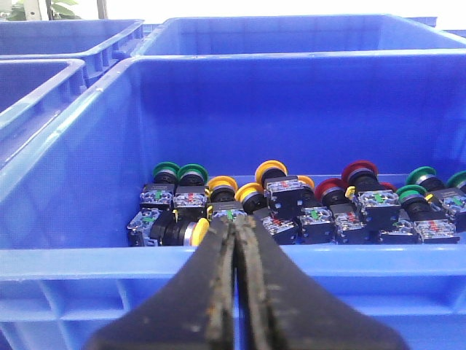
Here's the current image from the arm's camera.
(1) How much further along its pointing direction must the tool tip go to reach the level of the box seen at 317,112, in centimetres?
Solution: Something like 32.5 cm.
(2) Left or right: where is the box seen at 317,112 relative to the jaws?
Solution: right
